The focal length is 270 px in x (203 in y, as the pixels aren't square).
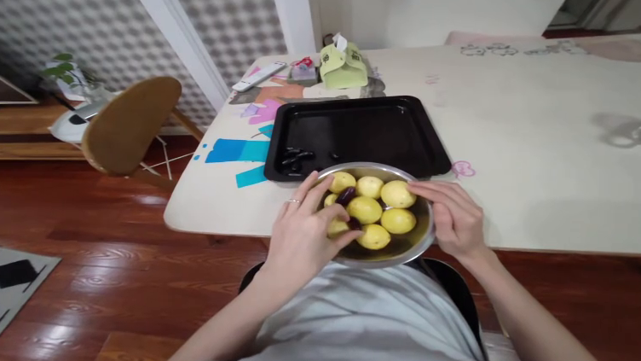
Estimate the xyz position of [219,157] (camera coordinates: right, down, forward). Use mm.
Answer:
(-219, -67, 570)

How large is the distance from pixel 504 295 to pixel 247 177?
0.43m

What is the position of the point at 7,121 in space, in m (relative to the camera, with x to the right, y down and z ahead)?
(-1.732, -0.433, 1.388)

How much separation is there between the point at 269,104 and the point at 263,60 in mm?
328

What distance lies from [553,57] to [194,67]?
134.9cm

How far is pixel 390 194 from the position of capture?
0.39 metres

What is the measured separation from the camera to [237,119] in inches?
25.20

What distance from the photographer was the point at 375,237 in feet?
1.28

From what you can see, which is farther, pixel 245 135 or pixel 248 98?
pixel 248 98

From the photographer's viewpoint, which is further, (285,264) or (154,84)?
(154,84)

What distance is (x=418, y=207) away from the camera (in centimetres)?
40.6

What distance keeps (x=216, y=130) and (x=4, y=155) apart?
205.4cm

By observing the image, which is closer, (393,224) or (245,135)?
(393,224)

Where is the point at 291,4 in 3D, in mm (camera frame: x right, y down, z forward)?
(-100, -796, 798)

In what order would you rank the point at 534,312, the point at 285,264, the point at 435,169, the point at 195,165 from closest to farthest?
1. the point at 285,264
2. the point at 534,312
3. the point at 435,169
4. the point at 195,165

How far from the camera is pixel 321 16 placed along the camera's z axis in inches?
42.66

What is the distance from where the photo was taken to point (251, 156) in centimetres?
56.4

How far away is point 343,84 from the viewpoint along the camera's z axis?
2.218 feet

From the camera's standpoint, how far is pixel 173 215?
0.49 metres

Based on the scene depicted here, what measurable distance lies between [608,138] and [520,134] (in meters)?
0.15

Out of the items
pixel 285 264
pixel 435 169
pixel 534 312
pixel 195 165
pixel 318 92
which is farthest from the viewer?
pixel 318 92

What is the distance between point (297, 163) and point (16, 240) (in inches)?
70.01

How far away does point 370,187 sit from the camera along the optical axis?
42.1 cm
